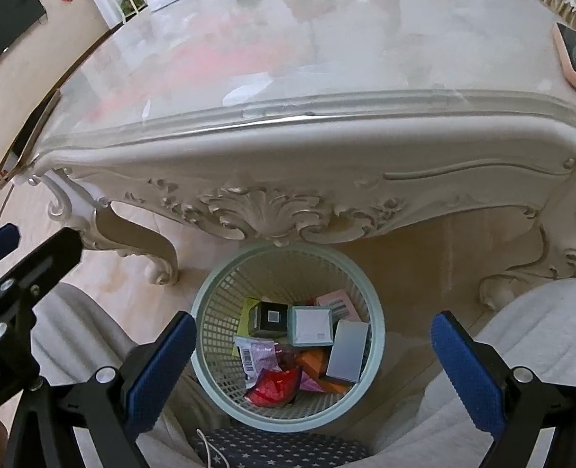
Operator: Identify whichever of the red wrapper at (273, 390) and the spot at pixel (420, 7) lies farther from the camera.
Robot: The red wrapper at (273, 390)
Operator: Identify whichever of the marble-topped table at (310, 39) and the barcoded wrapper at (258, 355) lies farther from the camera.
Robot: The barcoded wrapper
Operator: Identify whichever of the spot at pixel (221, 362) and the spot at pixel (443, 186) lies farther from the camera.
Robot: The spot at pixel (221, 362)
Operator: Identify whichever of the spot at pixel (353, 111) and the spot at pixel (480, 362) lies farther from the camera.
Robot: The spot at pixel (353, 111)
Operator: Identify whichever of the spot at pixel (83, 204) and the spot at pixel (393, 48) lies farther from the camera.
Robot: The spot at pixel (83, 204)
